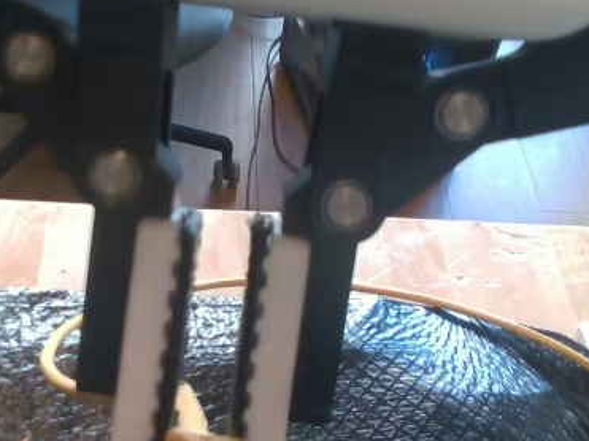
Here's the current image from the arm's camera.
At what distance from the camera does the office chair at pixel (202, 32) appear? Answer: 140 centimeters.
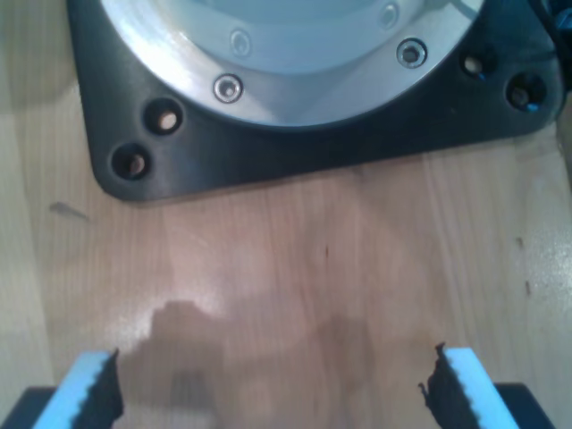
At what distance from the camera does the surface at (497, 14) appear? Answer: 15 centimeters.
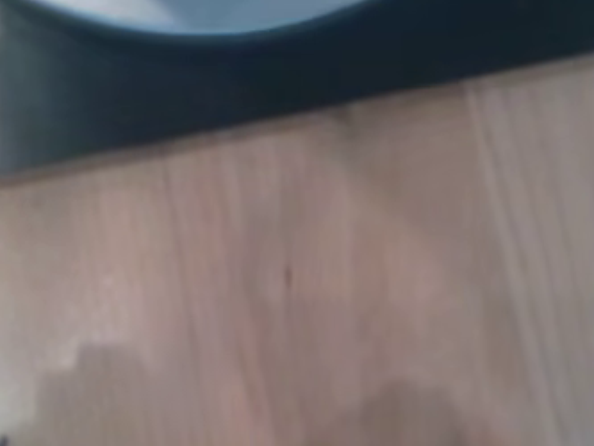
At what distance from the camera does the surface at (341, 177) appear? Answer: 18 centimeters.
